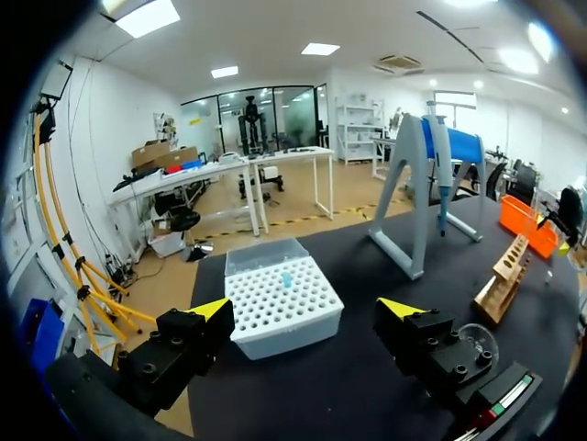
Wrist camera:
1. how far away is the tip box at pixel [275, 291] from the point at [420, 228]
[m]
Around 0.24 m.
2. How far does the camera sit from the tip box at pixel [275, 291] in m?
Around 0.23 m.
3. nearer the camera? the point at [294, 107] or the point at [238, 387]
The point at [238, 387].
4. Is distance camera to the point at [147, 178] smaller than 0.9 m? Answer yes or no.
No.
